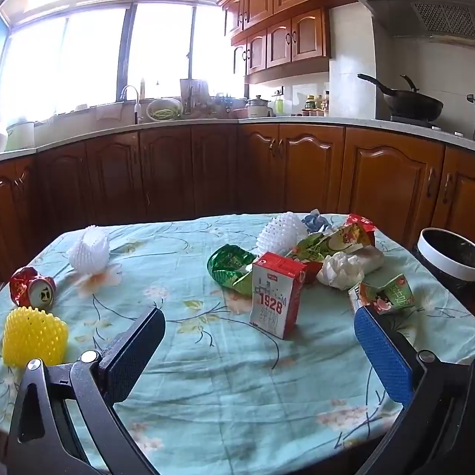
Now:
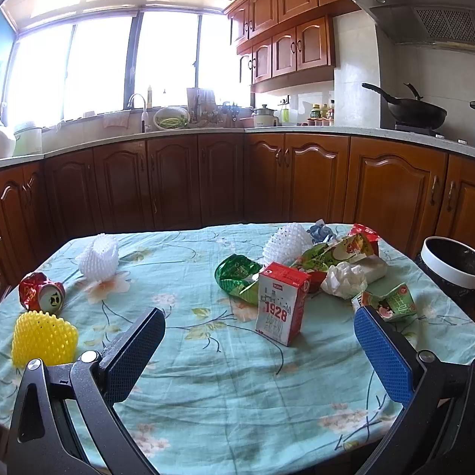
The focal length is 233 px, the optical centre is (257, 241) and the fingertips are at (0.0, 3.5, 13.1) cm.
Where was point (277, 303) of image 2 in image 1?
[271, 294]
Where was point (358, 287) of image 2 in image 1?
[355, 278]
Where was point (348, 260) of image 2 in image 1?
[344, 250]
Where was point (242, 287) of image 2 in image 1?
[235, 278]
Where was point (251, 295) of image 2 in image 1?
[245, 286]
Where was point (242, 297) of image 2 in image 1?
[235, 288]
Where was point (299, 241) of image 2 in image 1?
[294, 231]
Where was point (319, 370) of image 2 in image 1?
[316, 364]
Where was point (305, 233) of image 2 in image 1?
[300, 223]
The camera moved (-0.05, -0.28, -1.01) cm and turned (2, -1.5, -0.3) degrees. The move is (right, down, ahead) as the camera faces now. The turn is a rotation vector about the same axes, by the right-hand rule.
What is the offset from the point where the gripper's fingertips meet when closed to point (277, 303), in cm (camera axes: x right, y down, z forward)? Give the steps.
Match in image 1: (271, 294)
Lens distortion: small
Corrected for the turn = (271, 294) rotated by (-2, 1.5, 0.3) degrees = (277, 303)
Disparity in x = 277 - 277 = 0 px, too small to triangulate
Estimated depth ≈ 23.7 cm
Right of the camera ≈ 2.1 cm
Down from the camera ≈ 6.5 cm
From the fingertips = (right, down, depth) - fingertips = (2.1, 6.5, 23.7) - (0.0, 3.5, 13.1) = (2.1, 3.0, 10.6) cm
Between the fingers? no
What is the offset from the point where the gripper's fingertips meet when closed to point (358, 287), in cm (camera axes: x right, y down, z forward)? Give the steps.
Match in image 1: (355, 278)
Lens distortion: small
Corrected for the turn = (355, 278) rotated by (-2, 1.5, 0.3) degrees = (363, 287)
Disparity in x = 363 - 358 = 5 px, too small to triangulate
Estimated depth ≈ 29.9 cm
Right of the camera ≈ 14.1 cm
Down from the camera ≈ 6.5 cm
From the fingertips = (right, down, depth) - fingertips = (14.1, 6.5, 29.9) - (0.0, 3.5, 13.1) = (14.1, 3.0, 16.8) cm
Between the fingers? no
